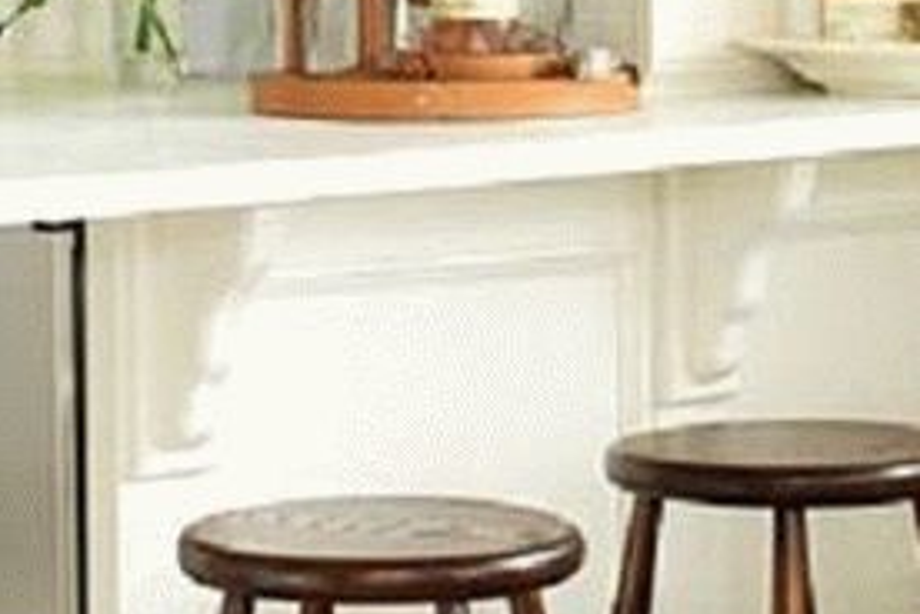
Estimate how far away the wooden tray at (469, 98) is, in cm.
391.4
